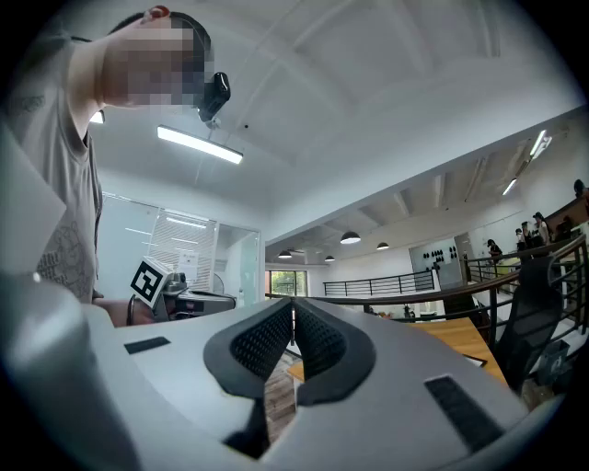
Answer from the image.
The depth offset of pixel x=318, y=260 relative to pixel x=213, y=242 is 14 ft.
Of pixel x=276, y=275 and pixel x=382, y=183, the one with the larger depth is pixel x=276, y=275.
The 3D distance between pixel x=213, y=242 and pixel x=276, y=275 comes to 15 ft.
The camera depth at pixel x=307, y=247 is 20 ft.
